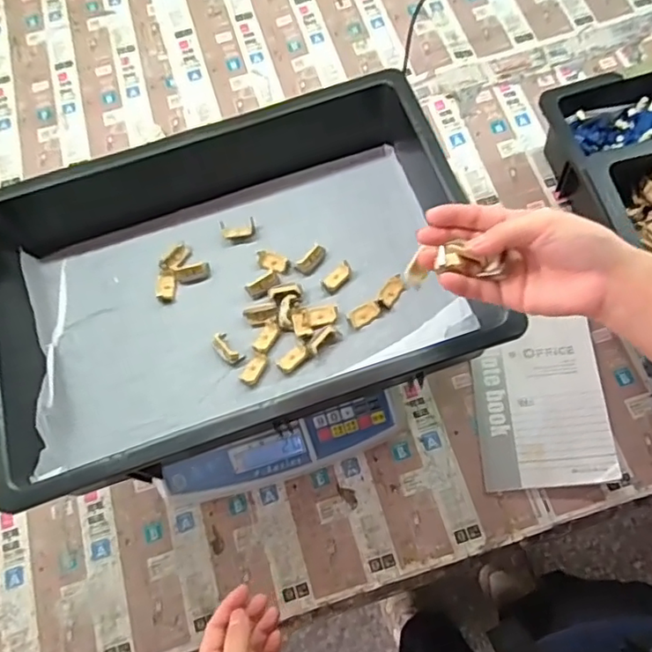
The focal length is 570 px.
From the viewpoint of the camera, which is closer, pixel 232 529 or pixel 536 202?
pixel 232 529

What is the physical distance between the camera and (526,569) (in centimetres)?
125.4

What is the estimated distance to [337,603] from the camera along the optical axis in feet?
2.001

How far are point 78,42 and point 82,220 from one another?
44.8cm

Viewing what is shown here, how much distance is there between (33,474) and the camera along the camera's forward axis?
49.0 cm

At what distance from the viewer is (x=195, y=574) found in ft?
2.010

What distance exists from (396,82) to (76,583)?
638mm

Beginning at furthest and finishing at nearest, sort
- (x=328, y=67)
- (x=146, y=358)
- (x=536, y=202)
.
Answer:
(x=328, y=67) > (x=536, y=202) > (x=146, y=358)

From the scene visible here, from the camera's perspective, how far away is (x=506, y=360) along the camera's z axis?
0.654 metres

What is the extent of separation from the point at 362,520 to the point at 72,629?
33.1cm

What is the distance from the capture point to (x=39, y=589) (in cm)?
63.8

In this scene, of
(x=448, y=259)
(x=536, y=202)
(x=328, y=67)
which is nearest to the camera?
(x=448, y=259)

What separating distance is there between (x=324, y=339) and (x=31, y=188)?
13.56 inches

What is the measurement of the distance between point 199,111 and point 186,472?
0.540 meters

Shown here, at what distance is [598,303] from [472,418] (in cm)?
31.4

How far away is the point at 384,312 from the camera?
579mm

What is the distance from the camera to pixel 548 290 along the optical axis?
0.369 m

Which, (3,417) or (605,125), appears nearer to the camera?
(3,417)

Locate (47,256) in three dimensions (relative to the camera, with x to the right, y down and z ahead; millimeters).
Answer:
(-301, -74, 646)

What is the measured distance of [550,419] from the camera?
0.622 meters

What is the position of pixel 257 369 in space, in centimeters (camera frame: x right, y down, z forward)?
(-6.4, 4.4, 55.9)

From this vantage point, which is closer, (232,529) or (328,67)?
(232,529)

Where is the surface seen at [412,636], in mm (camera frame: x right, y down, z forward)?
(189, 662, 1170)
